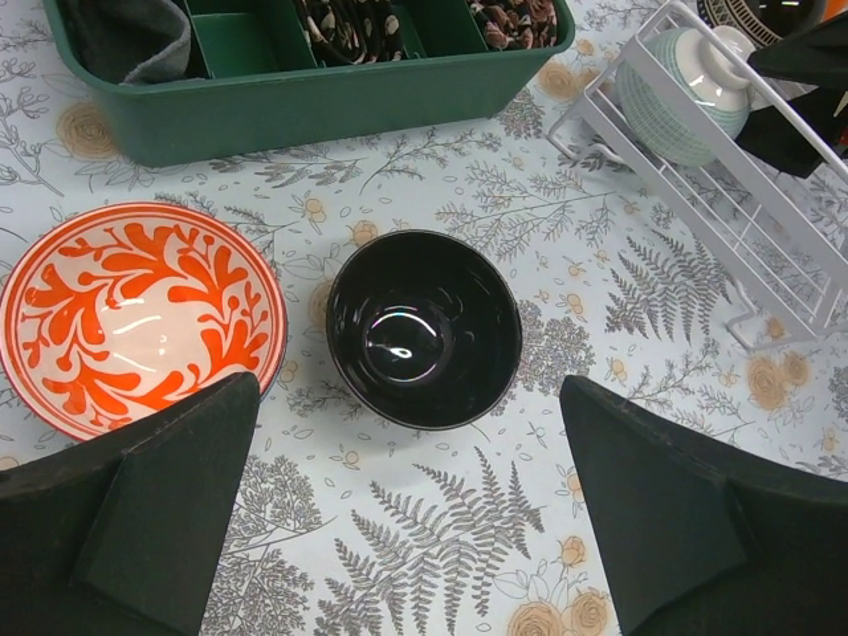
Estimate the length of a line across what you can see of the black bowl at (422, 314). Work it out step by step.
Actual size ≈ 11.1 cm
Edge pixels: (351, 257), (496, 401)
Apparent size = √((496 − 351)² + (401 − 257)²) = 204 px
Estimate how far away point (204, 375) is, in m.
0.270
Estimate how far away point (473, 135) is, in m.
0.402
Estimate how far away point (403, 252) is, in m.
0.300
